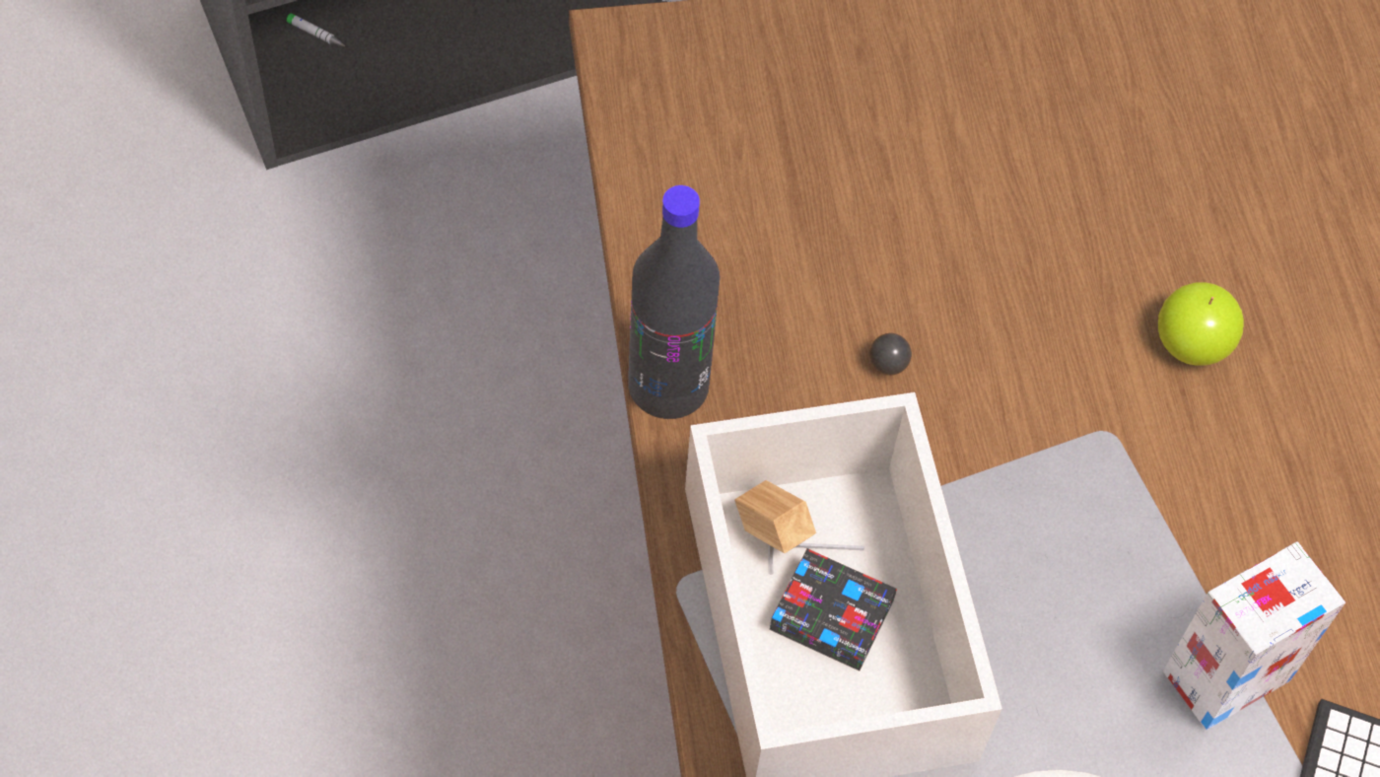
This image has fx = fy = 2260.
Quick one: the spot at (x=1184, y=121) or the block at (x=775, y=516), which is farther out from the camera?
spot at (x=1184, y=121)
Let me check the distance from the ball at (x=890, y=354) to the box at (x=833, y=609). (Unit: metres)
0.26
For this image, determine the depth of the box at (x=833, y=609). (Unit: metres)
1.97
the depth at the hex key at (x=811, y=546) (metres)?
2.03
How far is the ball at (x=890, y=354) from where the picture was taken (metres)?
2.10
